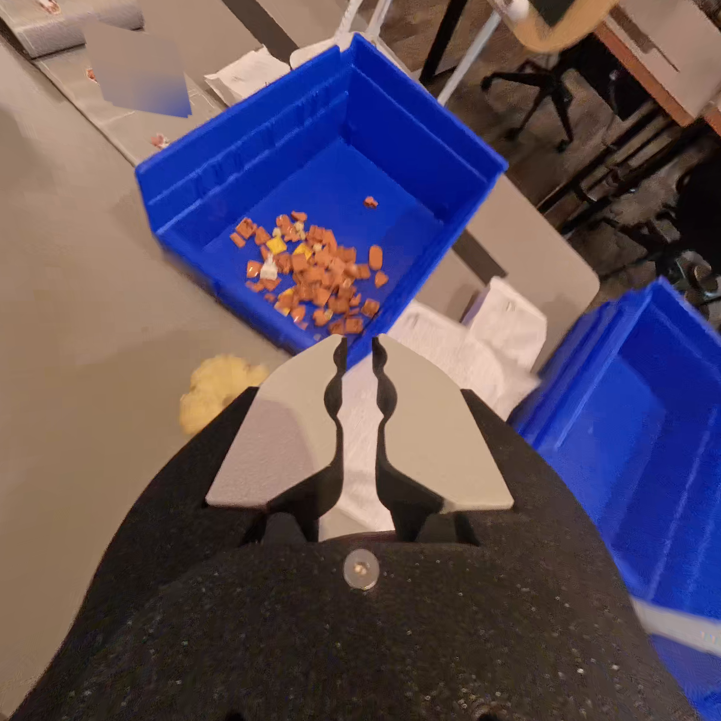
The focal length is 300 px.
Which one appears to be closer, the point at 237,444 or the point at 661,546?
the point at 237,444

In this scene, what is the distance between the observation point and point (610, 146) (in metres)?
1.376

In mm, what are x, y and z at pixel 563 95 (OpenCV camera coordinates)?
(1221, -1590, 1816)

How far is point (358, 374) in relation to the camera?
11.62 inches

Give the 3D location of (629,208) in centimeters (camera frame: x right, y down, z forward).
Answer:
(175.0, -98.7, 196.5)

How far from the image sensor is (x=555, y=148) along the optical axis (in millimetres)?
1947

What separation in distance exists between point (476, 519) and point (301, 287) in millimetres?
291

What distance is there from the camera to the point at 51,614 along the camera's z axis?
21.6 centimetres

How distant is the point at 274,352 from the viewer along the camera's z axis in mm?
310

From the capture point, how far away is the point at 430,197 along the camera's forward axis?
1.305ft

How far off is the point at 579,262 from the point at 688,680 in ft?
1.638

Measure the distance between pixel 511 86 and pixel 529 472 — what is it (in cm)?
281.6

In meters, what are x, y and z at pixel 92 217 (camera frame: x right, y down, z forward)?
(-0.260, -0.139, 0.294)

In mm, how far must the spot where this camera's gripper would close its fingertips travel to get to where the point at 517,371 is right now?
255

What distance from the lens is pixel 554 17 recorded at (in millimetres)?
296

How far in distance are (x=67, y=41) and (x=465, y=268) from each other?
503 millimetres

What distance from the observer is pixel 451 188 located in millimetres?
375

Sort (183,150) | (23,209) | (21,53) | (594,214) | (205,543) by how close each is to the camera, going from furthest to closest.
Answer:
(594,214)
(21,53)
(23,209)
(183,150)
(205,543)

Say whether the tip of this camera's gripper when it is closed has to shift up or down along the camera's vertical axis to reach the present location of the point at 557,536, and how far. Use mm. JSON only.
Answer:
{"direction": "down", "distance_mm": 43}

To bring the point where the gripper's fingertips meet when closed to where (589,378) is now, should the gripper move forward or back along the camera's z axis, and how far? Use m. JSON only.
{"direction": "forward", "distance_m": 0.162}

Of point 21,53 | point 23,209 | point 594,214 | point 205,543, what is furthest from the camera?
point 594,214

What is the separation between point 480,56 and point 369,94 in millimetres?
2456

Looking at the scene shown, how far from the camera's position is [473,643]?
1.67 inches

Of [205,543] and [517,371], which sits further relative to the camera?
[517,371]

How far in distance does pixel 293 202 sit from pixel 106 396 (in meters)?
0.276

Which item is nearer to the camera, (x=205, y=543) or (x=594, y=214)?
(x=205, y=543)

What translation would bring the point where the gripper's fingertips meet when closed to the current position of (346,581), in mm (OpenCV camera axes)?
(-2, 45, -95)
